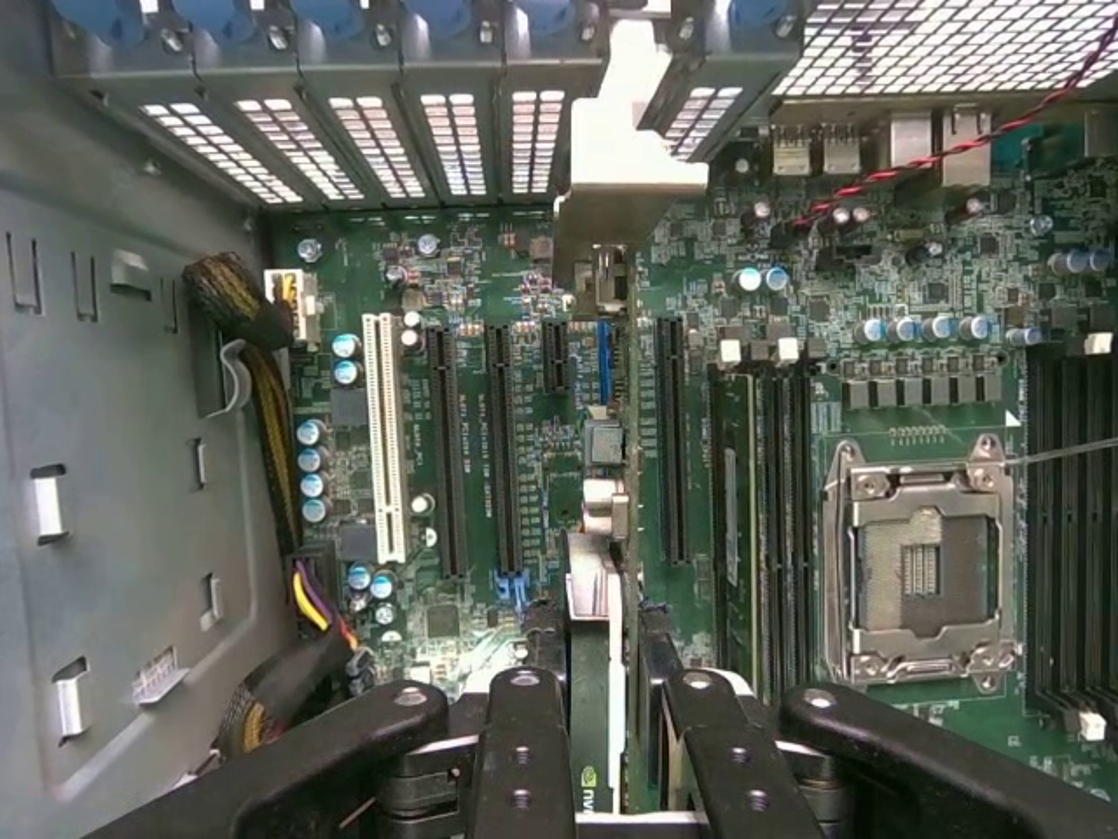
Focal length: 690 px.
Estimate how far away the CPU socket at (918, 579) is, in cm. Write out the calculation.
Physical size ≈ 8.3 cm
Endpoints: (917, 464), (920, 679)
Apparent size = √((920 − 917)² + (679 − 464)²) = 215 px
Distance = focal length × physical size / apparent size = 690 × 8.3 / 215 = 26.6 cm
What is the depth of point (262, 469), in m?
0.23
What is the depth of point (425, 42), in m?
0.14
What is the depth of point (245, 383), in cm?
20.3
